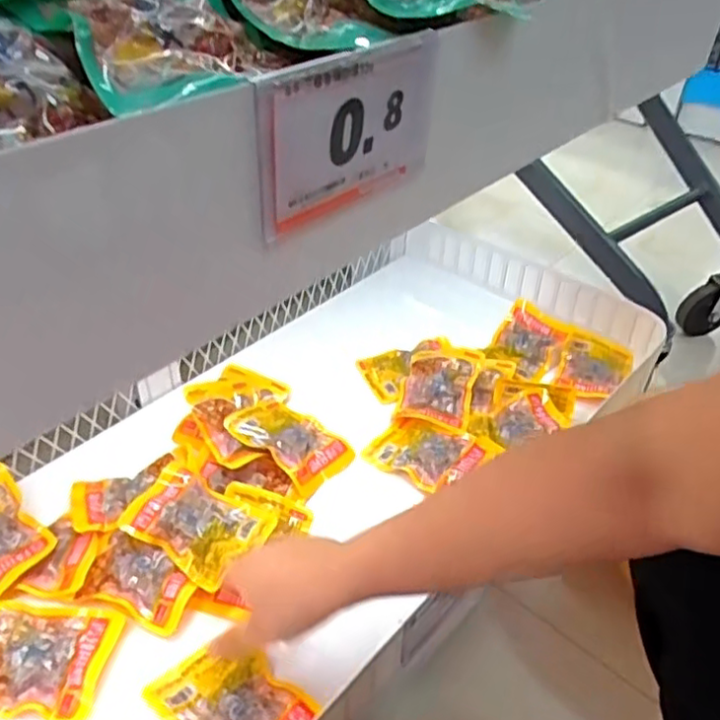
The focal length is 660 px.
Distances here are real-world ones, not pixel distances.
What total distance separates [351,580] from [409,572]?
0.132ft

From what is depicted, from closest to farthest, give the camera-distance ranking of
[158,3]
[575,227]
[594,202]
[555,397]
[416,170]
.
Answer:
[158,3], [416,170], [555,397], [575,227], [594,202]

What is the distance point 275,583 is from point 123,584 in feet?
0.577

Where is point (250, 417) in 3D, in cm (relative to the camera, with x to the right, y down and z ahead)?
(-11.2, 5.9, 67.6)

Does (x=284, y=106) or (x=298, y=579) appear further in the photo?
(x=298, y=579)

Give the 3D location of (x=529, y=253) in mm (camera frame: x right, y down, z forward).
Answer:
(303, -190, 1191)

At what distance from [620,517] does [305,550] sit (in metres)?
0.201

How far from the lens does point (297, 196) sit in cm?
26.0

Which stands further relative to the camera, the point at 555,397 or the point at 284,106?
the point at 555,397

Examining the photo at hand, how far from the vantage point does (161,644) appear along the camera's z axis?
1.697 feet

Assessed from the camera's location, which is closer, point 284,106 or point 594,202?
point 284,106

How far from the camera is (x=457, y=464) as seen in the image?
64.2 cm

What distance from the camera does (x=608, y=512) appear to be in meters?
0.329

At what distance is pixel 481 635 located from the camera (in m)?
0.625

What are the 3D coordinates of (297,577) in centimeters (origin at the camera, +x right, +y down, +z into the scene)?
(-4.0, 13.9, 42.5)

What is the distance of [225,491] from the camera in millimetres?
606

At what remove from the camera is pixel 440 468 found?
643 mm

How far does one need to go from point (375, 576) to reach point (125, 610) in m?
0.240

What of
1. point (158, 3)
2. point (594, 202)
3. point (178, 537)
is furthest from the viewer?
point (594, 202)

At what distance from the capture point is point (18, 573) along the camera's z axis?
0.551 meters

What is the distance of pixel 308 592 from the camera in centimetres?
41.9

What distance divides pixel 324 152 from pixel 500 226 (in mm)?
911

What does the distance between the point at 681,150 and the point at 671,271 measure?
1.025 ft
